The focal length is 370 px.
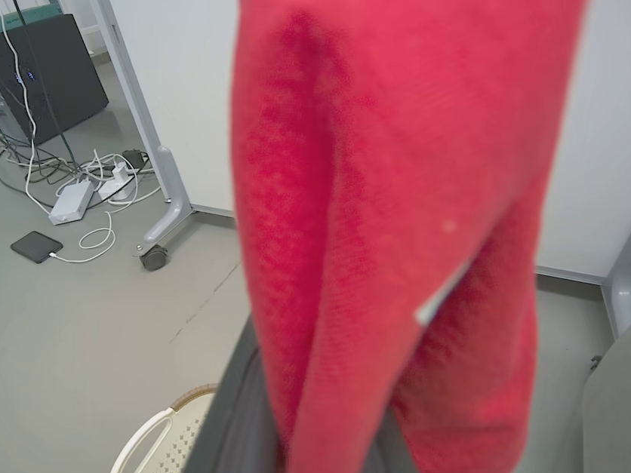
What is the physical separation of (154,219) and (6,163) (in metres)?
1.01

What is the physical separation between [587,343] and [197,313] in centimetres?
74.1

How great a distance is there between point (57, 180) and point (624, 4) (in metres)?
1.60

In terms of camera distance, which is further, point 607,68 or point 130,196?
point 130,196

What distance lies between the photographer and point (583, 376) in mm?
596

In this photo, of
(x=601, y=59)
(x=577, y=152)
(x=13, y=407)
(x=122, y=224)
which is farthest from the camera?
(x=122, y=224)

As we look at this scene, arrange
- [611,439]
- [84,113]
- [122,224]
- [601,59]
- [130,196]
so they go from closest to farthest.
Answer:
[611,439]
[601,59]
[122,224]
[130,196]
[84,113]

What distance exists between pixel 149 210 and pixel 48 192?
47.0cm

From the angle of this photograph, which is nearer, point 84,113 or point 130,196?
point 130,196

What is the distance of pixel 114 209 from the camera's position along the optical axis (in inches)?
44.86

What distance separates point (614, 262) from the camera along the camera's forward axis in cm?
62.7

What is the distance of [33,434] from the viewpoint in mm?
591

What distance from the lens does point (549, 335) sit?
2.166 ft

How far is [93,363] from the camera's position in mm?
697

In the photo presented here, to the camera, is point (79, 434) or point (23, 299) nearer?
point (79, 434)

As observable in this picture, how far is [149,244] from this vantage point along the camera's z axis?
2.857ft

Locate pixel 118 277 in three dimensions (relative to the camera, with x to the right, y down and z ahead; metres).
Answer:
(-0.487, 0.102, 0.886)

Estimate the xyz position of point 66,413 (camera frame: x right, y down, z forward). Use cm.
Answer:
(-44.5, 31.6, 62.0)

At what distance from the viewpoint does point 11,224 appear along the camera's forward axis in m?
1.13

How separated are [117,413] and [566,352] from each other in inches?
30.89

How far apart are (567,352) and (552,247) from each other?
0.600ft

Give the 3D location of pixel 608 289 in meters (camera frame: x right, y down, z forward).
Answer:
(0.515, 0.093, 0.644)

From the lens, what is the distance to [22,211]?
118.8 centimetres
